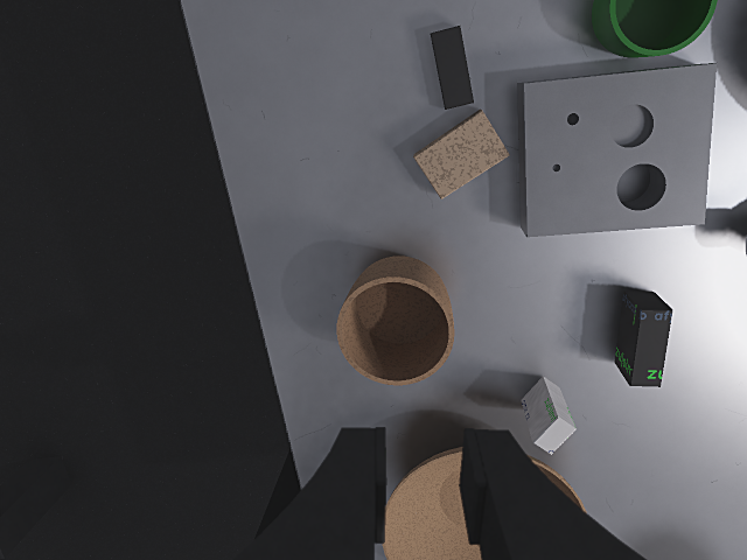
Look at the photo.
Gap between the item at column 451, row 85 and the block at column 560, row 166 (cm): 3
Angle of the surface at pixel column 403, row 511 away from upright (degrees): 46
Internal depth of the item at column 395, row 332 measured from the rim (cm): 6
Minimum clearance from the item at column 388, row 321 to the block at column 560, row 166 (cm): 7
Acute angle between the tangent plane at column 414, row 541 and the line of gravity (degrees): 47
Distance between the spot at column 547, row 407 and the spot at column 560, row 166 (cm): 19
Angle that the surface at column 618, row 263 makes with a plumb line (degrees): 90
